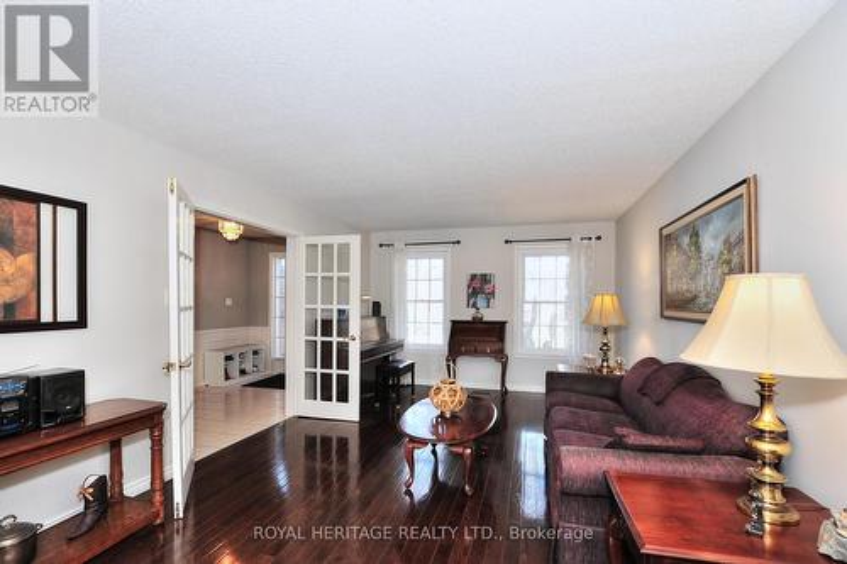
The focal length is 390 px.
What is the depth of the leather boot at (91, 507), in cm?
218.2
